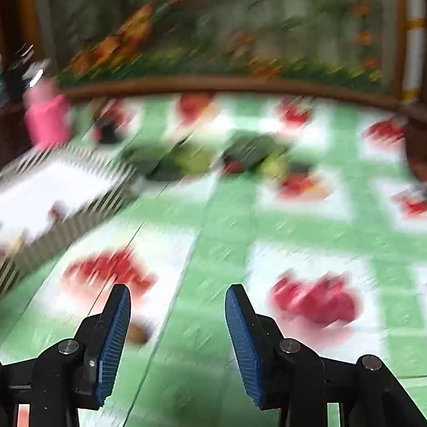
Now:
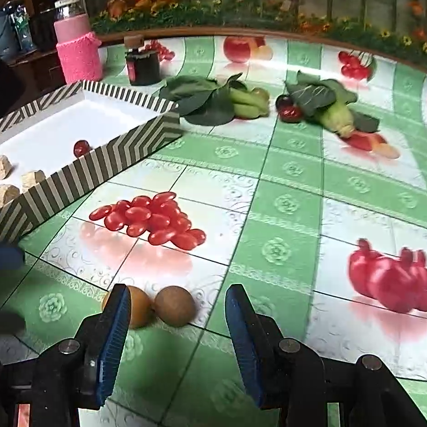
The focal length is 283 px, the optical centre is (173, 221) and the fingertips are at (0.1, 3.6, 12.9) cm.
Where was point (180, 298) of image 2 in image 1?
[136, 326]
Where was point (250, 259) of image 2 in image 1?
[191, 295]
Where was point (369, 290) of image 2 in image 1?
[290, 312]
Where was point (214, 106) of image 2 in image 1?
[164, 168]
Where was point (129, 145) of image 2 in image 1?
[95, 209]
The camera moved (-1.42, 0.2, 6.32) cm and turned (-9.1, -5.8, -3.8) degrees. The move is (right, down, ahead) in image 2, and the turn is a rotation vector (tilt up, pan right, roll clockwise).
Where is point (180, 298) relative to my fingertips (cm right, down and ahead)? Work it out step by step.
Same point in image 1: (136, 326)
Lens distortion: too large to triangulate
Depth by eye ≈ 14.8 cm
Right of the camera = (x − centre x) × depth / focal length = (180 − 173) × 14.8 / 283 = 0.4 cm
Down from the camera = (y − centre y) × depth / focal length = (298 − 221) × 14.8 / 283 = 4.0 cm
Offset = (right, down, depth) − fingertips = (0.4, 4.0, 14.8) − (0.1, 3.6, 12.9) = (0.3, 0.4, 1.9) cm
If I closed now, would that point be between the fingertips? no
